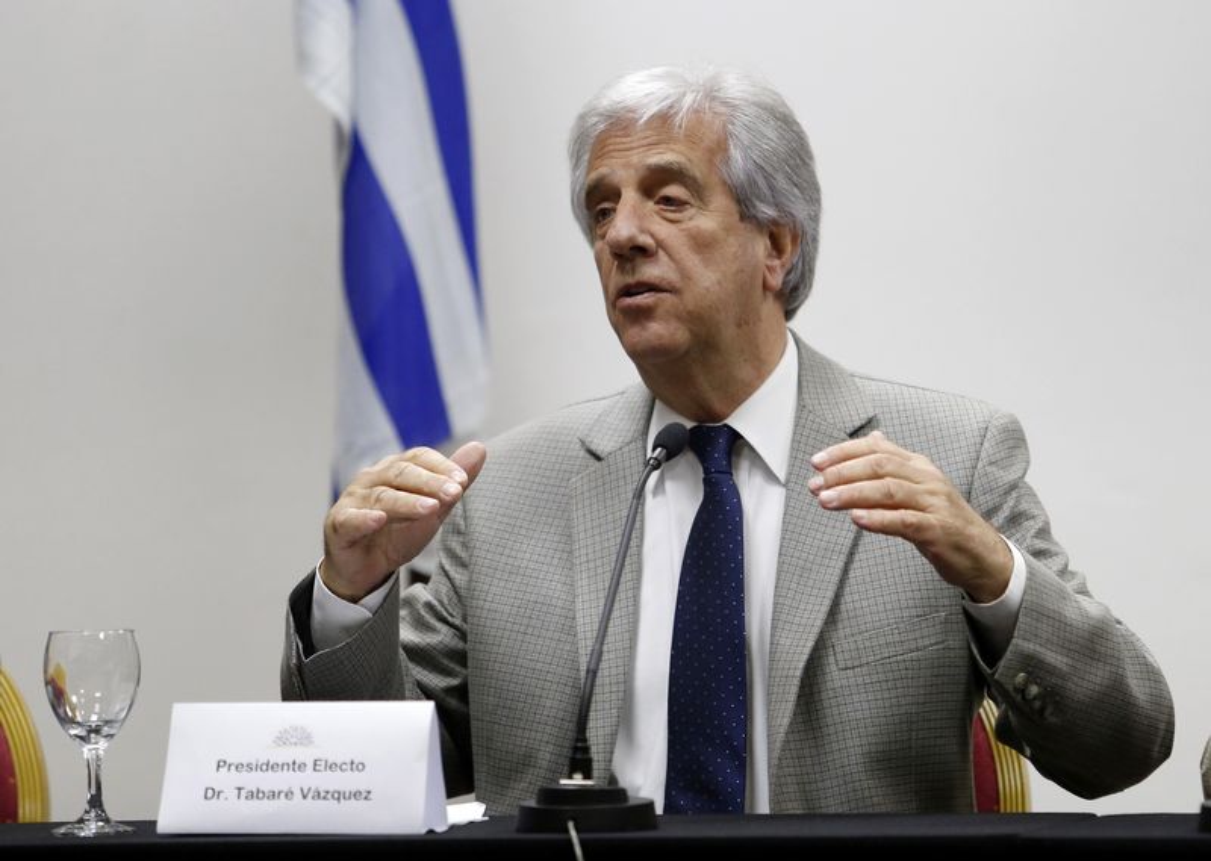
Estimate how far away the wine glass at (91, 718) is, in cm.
460.3
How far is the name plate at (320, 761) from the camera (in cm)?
439.4
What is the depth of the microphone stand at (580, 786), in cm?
436.1
